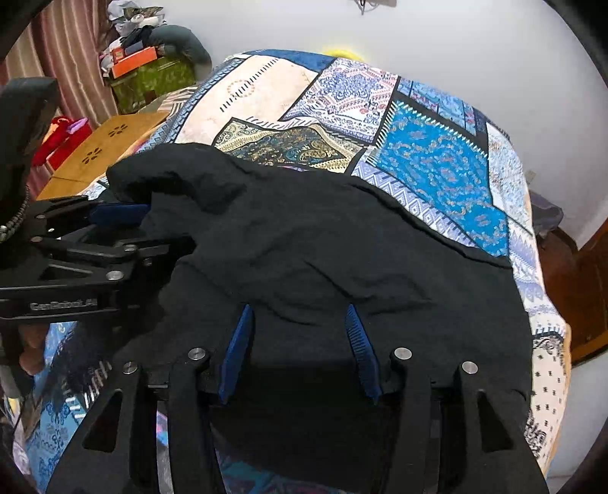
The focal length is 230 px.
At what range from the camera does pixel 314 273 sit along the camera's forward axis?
0.12m

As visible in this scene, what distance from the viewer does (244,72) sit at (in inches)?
14.69

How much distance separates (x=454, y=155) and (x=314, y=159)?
285 mm

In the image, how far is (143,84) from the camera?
2.847 feet

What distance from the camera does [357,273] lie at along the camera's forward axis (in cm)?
11.7

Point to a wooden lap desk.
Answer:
(103,148)

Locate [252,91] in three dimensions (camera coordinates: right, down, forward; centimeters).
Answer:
(-8.3, -30.6, 36.7)

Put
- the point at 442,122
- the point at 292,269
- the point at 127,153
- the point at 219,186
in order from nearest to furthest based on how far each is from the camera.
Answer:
the point at 292,269 < the point at 219,186 < the point at 442,122 < the point at 127,153

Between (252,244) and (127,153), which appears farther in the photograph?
(127,153)

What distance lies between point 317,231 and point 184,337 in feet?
0.29

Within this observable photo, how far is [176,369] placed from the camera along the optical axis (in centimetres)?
6.2

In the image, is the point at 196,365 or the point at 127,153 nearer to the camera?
the point at 196,365

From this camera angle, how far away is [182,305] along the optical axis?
0.11 m

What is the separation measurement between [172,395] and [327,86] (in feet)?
1.72

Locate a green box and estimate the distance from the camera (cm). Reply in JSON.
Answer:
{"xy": [152, 82], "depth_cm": 90.7}

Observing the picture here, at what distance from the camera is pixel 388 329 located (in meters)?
0.11

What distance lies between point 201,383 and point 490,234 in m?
0.37

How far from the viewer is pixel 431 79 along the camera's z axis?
78.1cm

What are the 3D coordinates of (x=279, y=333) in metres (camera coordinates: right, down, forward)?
(-0.008, 0.040, 0.110)
